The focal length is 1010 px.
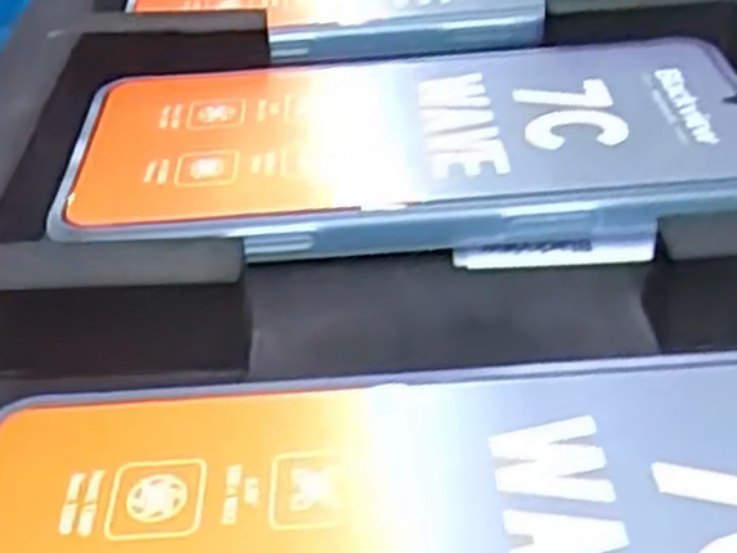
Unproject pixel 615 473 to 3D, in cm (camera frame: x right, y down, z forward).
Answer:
(3.8, 3.0, 15.3)

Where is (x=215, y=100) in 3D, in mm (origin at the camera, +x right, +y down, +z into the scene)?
(-40, -46, 262)

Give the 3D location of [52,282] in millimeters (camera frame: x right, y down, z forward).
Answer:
(-58, 1, 183)

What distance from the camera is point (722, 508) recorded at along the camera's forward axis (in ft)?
0.479

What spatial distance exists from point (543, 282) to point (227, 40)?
0.117 meters

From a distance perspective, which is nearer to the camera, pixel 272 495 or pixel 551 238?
pixel 272 495

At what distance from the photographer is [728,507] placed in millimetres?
146

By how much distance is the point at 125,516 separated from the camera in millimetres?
152

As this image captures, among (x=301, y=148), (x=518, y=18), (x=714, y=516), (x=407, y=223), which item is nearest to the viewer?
(x=714, y=516)

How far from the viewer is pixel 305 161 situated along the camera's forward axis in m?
0.239

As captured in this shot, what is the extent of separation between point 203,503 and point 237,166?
3.97 inches

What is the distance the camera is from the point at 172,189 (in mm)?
228

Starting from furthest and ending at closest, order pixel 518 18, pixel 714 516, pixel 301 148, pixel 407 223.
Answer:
pixel 518 18 > pixel 301 148 > pixel 407 223 > pixel 714 516

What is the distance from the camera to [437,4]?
31.0 cm

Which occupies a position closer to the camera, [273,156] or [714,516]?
[714,516]

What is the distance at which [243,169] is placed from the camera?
0.233 m

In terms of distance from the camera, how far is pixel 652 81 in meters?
0.257

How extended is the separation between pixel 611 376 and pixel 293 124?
0.115 m

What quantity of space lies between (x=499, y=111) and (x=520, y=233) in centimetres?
4.4

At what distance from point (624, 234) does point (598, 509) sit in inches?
3.50

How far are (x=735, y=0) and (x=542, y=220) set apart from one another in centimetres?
10.8

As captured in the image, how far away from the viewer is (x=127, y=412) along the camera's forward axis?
0.170 m
